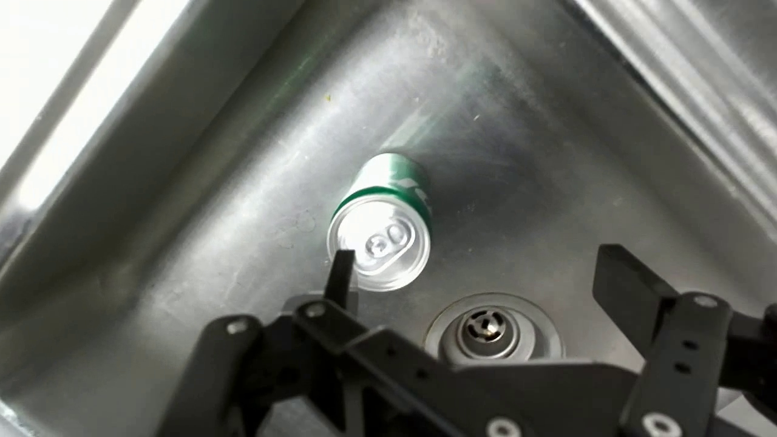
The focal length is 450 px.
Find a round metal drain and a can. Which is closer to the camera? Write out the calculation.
Round metal drain: pixel (492, 326), depth ≈ 38.4 cm
Can: pixel (381, 219), depth ≈ 22.9 cm
Compare the depths: 22.9 < 38.4
Closer: can
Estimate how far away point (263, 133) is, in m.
0.326
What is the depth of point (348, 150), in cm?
32.8
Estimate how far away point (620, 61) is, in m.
0.184
